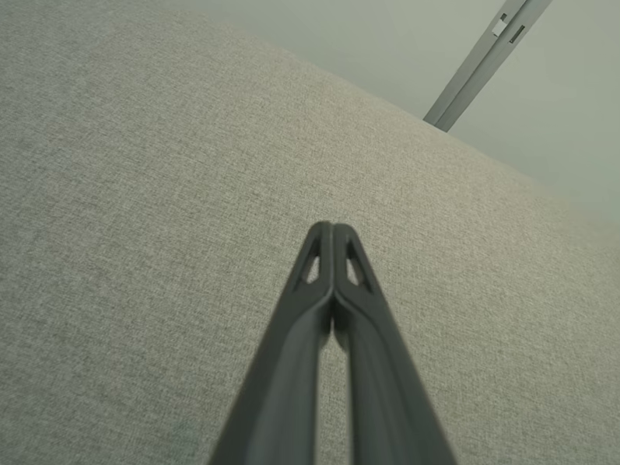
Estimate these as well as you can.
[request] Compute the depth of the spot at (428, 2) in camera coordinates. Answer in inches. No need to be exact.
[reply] Maybe 23 in.
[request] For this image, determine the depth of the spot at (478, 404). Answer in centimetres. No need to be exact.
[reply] Looks like 21 cm.
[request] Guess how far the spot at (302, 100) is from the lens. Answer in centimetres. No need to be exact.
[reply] Looks like 34 cm.
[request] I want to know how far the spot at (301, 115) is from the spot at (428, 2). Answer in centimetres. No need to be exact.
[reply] About 44 cm, straight-line.
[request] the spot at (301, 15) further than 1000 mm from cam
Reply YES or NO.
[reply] NO
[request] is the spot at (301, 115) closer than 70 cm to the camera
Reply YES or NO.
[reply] YES
